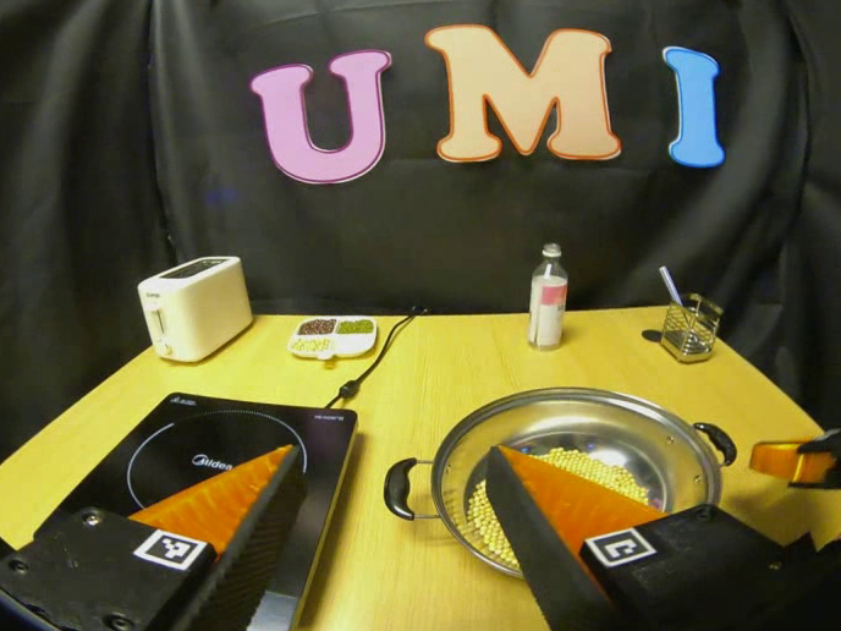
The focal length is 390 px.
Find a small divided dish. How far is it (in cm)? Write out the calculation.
Position in the image: (334, 335)
Edges: (290, 339), (375, 336)
Span in pixels = √((375 − 290)² + (339 − 336)²) = 85 px
Physical span ≈ 15.8 cm
Distance = focal length × physical span / span in pixels = 390 × 15.8 / 85 = 72.5 cm
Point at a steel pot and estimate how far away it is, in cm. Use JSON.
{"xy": [577, 455], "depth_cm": 33.2}
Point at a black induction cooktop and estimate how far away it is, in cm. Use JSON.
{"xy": [186, 449], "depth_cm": 32.7}
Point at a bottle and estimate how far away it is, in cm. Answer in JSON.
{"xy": [548, 297], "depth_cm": 59.0}
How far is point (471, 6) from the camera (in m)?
0.55
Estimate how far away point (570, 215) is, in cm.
68.7
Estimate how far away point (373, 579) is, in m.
0.23
